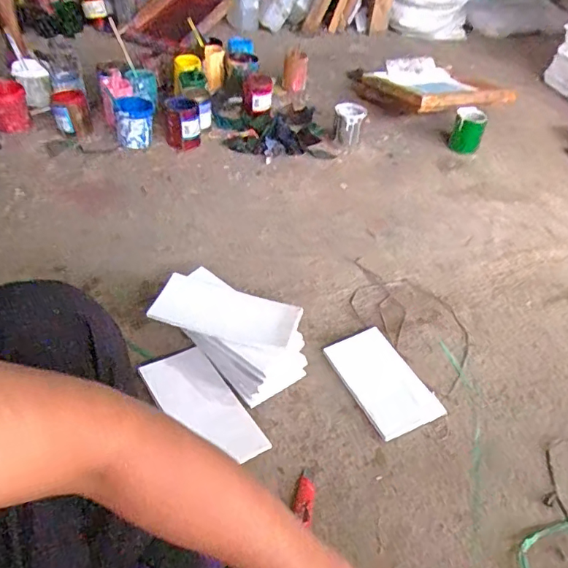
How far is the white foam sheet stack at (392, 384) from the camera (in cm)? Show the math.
Endpoints: (352, 336), (417, 428)
Real size ≈ 22.9 cm
Size in pixels = √((417 − 352)² + (428 − 336)²) = 113 px
Focal length ≈ 480 px
Distance = focal length × real size ÷ size in pixels = 480 × 22.9 ÷ 113 = 97.3 cm
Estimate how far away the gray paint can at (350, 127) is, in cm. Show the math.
Endpoints: (350, 102), (350, 147)
Real size ≈ 15.5 cm
Size in pixels = 147 − 102 = 45 px
Distance = focal length × real size ÷ size in pixels = 480 × 15.5 ÷ 45 = 165.3 cm
